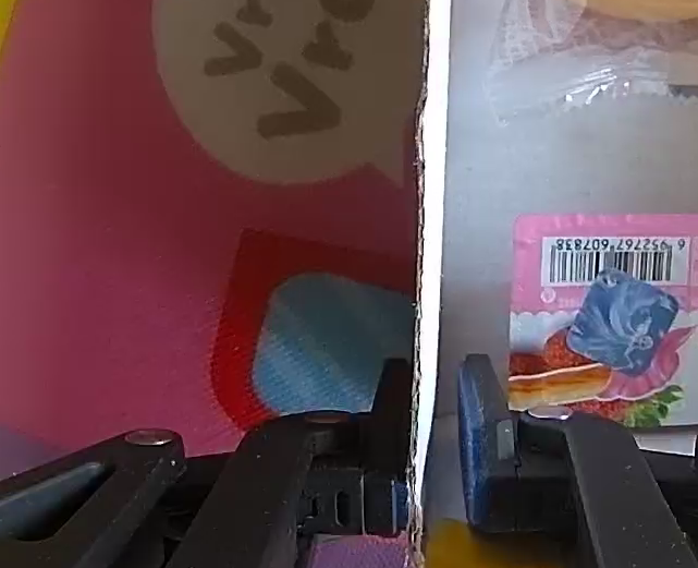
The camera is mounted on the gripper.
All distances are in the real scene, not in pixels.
Query: how far is it the spot at pixel column 161, row 53 to the spot at pixel column 209, row 132
Result: About 0.021 meters.
Query: What's the camera depth reading for the spot at pixel column 479, row 112?
Result: About 0.177 meters.
Query: In this picture, how far from the camera is the spot at pixel column 209, row 132?
Result: About 0.182 meters.
Query: Estimate the camera's range to the spot at pixel column 206, row 349.
Result: About 0.190 meters.
Query: How much further from the lens than the spot at pixel column 631, row 532 is the spot at pixel column 167, row 58?
Result: About 0.105 meters.
Query: What distance separates the spot at pixel column 161, row 53 from the camera?
Result: About 0.180 meters.
Query: Judging from the image, how far is the spot at pixel column 631, row 532 from the spot at pixel column 206, row 349?
Result: About 0.130 meters.
